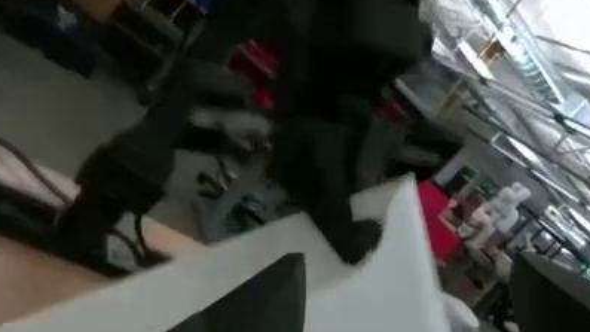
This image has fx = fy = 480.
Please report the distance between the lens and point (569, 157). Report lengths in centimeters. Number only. 425
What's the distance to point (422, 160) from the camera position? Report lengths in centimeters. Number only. 35
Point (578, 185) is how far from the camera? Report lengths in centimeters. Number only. 417
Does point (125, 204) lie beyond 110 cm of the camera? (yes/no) no
